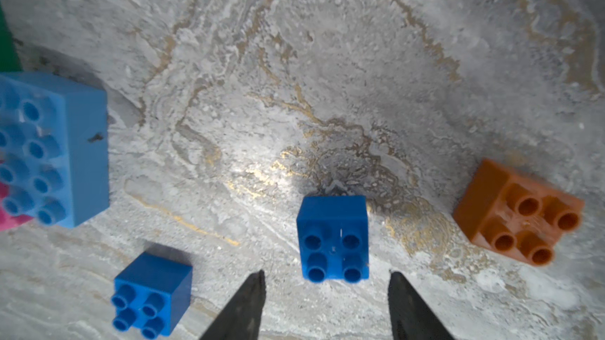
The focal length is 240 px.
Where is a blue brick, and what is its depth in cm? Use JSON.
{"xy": [332, 239], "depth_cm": 10.1}
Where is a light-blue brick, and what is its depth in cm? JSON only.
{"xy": [51, 149], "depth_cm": 10.3}
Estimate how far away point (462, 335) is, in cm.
14.1
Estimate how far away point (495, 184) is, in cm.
9.7
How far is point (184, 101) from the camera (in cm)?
11.2
